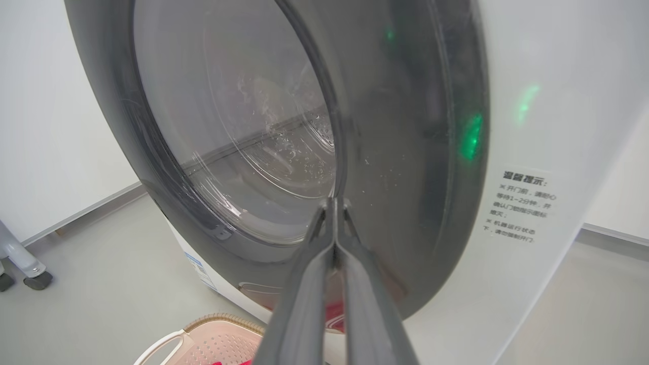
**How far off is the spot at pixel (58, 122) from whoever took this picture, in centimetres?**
roughly 71.2 centimetres

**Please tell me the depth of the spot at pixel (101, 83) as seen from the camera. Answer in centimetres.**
roughly 29.5 centimetres

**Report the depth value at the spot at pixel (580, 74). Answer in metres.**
roughly 0.105 metres

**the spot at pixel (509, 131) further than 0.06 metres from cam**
yes

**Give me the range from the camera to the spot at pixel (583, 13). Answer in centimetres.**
roughly 9.5 centimetres

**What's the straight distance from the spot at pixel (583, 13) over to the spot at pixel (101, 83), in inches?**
roughly 17.3 inches

